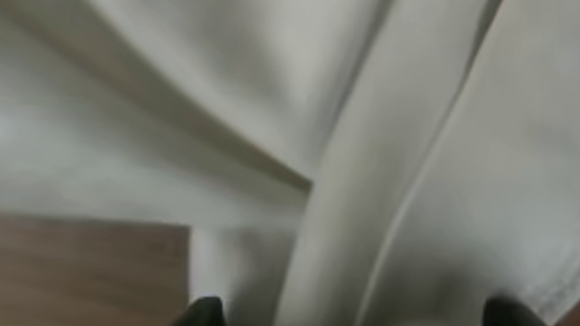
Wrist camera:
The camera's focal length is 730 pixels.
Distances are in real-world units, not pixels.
Say how far the spot at column 356, row 86 is from the spot at column 131, row 304. Roughly is fine. Write numbers in words.
eleven centimetres
Is the spot at column 241, row 194 in front of the spot at column 82, row 259, as seen from the camera? Yes or no?
yes
Range to the spot at column 131, row 304? Roughly is fine. Write numbers in words.
twenty-three centimetres
Estimate the camera's range to the spot at column 246, row 115. Roughly is fine. Write numbers in words.
nineteen centimetres
Distance from camera: which is greater, the spot at column 356, row 86 or the spot at column 230, row 198?
the spot at column 230, row 198
Any idea how far the spot at column 241, row 194 is from the spot at column 77, row 183? Roughly is fine. Write numbers in words.
five centimetres
Would you say the spot at column 77, row 183 sits under 13 centimetres away from the camera? Yes or no?
no
